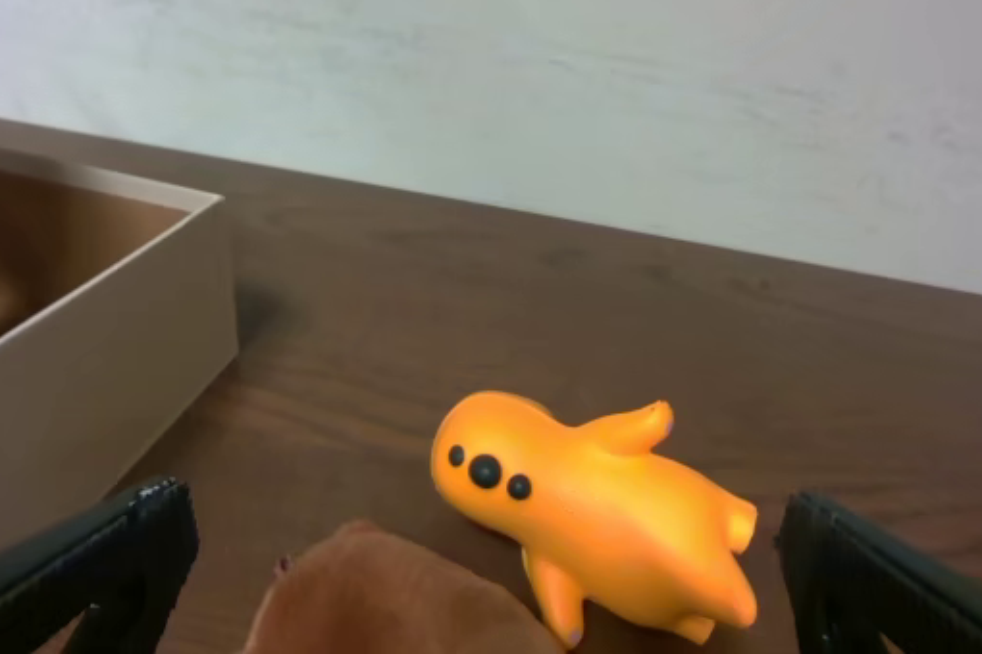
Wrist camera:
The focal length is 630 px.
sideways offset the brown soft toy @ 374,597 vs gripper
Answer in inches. 1.3 in to the left
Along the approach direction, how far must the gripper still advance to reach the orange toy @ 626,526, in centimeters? approx. 10.8 cm
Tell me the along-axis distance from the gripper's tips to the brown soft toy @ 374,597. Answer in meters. approx. 0.066 m
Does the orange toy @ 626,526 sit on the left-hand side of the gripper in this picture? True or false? false
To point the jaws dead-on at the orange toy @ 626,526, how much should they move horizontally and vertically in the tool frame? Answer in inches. 2.1 in to the right, 4.0 in down
